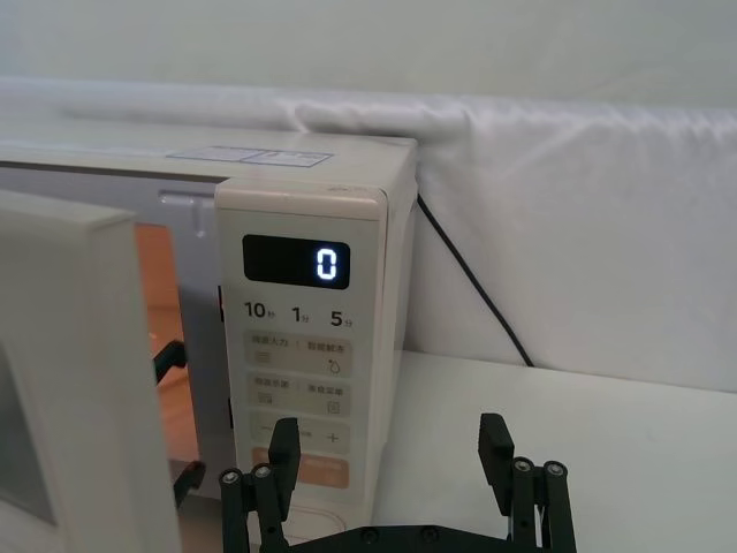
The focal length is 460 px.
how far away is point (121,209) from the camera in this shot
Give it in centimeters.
Roughly 22.0 centimeters.
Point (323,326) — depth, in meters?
Roughly 0.227 meters.
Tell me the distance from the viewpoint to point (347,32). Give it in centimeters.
Roughly 52.7 centimeters.
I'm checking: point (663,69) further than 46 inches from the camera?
No.
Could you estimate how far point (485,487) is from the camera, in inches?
Roughly 14.7 inches.
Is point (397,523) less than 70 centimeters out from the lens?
Yes.
